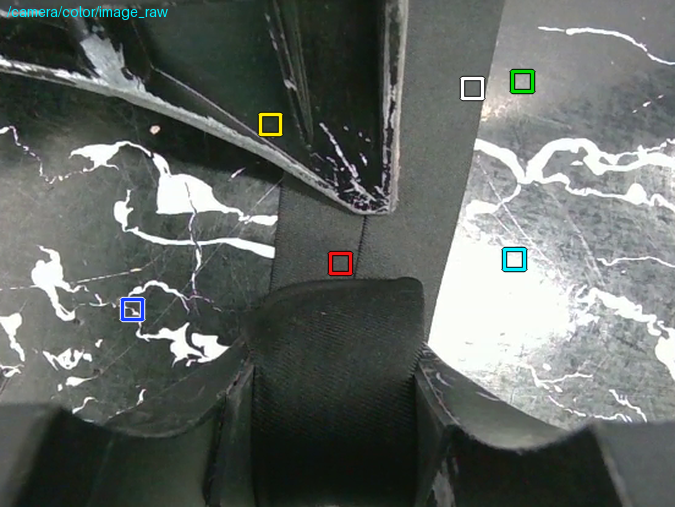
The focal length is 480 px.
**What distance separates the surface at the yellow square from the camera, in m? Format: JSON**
{"result_m": 0.123}

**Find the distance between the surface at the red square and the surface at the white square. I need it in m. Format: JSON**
{"result_m": 0.076}

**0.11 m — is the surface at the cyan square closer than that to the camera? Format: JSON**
{"result": false}

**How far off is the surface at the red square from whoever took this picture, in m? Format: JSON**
{"result_m": 0.157}

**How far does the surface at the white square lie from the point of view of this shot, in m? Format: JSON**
{"result_m": 0.165}

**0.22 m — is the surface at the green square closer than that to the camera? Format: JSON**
{"result": true}

